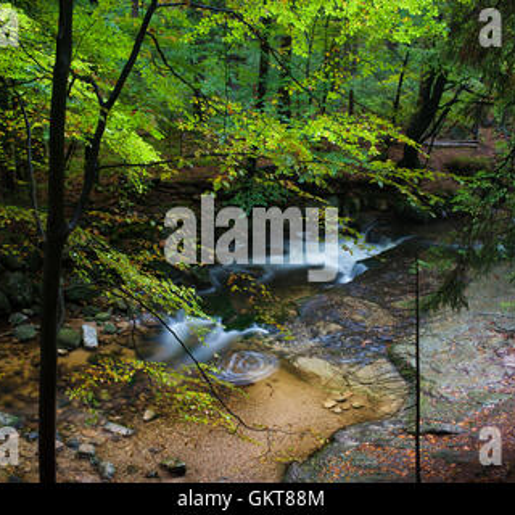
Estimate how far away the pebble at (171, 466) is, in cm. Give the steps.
Edges: (159, 466), (186, 466)
True span: about 34.2 cm
Span in pixels = 186 - 159 = 27 px
Focal length: about 410 px
Distance from the camera = focal length * true span / span in pixels = 410 * 34.2 / 27 = 519.3 cm
